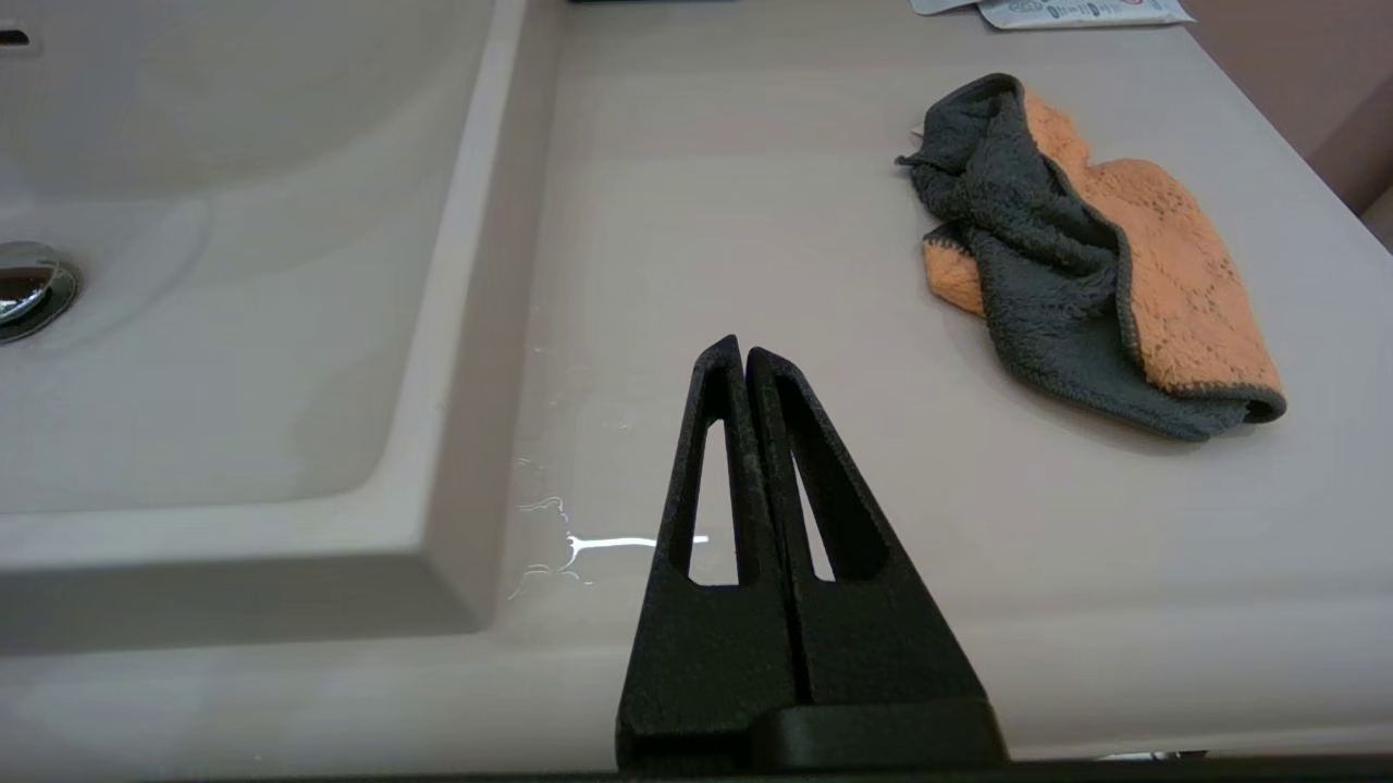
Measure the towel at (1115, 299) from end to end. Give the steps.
Actual size ≈ 17.4 cm
Edge pixels: (934, 106), (1233, 425)
Apparent size = √((1233 - 934)² + (425 - 106)²) = 437 px
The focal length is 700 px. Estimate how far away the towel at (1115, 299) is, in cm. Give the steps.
Distance = focal length · actual size / apparent size = 700 · 17.4 / 437 = 27.9 cm
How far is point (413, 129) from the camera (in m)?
0.362
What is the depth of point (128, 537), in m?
0.187
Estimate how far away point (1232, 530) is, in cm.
23.6
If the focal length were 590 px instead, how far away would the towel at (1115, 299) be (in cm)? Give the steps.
Distance = focal length · actual size / apparent size = 590 · 17.4 / 437 = 23.5 cm
